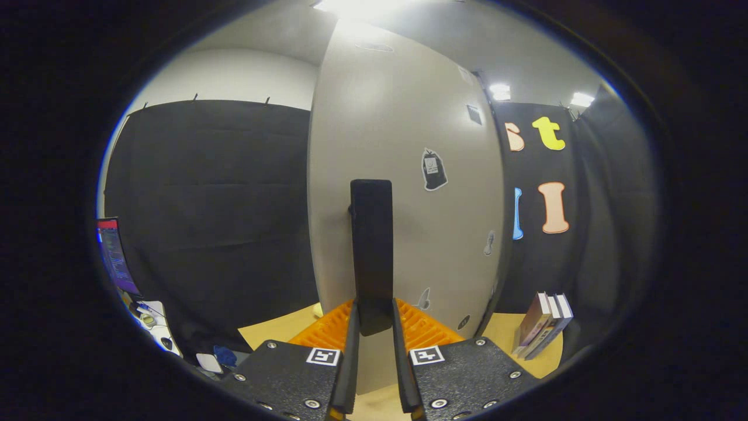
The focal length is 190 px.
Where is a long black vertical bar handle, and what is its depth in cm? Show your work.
Position in the image: (370, 209)
Opposite edges: (354, 258), (393, 256)
Apparent size = sqrt((393 - 354)^2 + (258 - 256)^2) = 39 px
Actual size ≈ 2.9 cm
Depth = focal length * actual size / apparent size = 190 * 2.9 / 39 = 14.1 cm
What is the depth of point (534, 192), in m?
0.749
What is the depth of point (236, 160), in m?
0.713
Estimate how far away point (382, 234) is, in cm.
13.5
